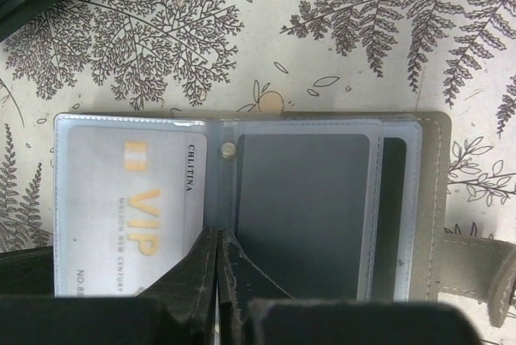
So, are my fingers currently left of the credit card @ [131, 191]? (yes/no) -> No
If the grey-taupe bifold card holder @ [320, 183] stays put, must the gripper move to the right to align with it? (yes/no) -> Yes
